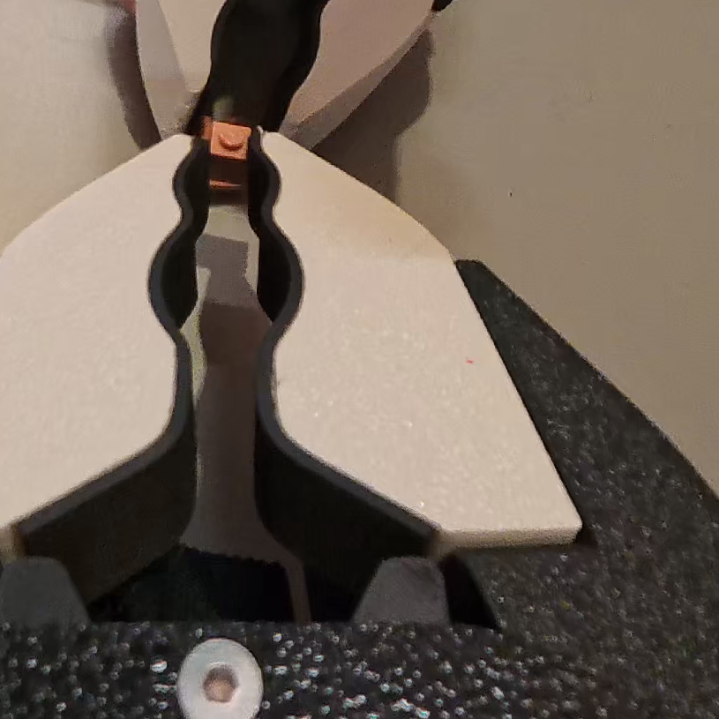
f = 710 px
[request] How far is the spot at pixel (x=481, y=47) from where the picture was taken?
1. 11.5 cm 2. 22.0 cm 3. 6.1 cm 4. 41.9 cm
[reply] 2. 22.0 cm
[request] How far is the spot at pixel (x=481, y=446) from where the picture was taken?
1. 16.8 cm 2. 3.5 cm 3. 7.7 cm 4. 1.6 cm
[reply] 3. 7.7 cm
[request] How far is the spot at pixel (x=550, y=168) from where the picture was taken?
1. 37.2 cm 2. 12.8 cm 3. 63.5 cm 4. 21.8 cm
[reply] 4. 21.8 cm
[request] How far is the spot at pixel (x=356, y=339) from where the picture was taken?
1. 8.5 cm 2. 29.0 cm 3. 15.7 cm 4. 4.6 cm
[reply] 1. 8.5 cm
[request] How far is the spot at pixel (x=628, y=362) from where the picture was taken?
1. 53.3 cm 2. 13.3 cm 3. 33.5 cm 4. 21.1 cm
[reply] 4. 21.1 cm
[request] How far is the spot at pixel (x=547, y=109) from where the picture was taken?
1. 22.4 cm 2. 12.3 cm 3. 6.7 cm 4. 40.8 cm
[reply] 1. 22.4 cm
